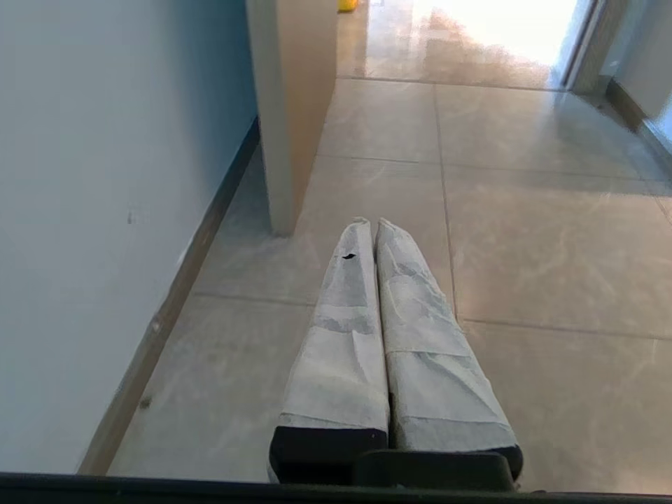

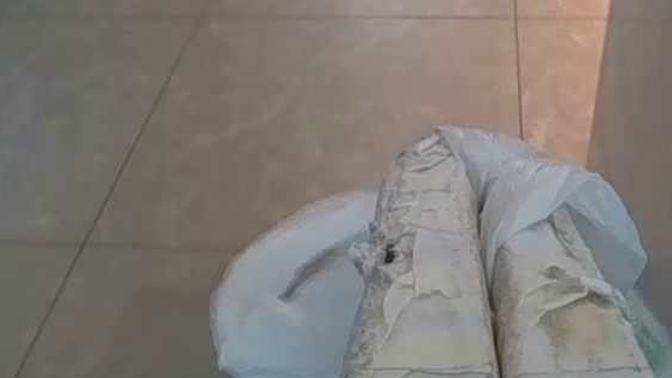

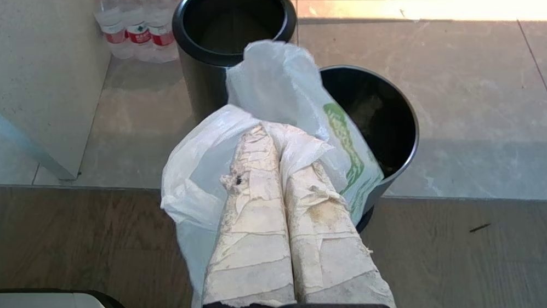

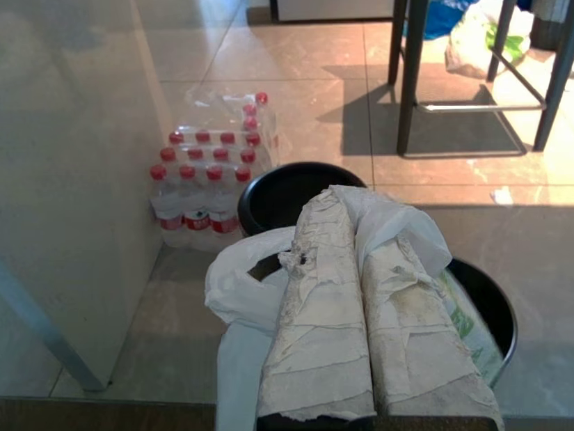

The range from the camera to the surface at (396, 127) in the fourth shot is 141.1 cm.
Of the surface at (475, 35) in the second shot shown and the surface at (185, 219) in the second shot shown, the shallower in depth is the surface at (185, 219) in the second shot shown.
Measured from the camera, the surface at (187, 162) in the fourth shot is 99.7 cm away.
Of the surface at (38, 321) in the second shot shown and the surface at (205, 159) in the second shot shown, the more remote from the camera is the surface at (205, 159) in the second shot shown.
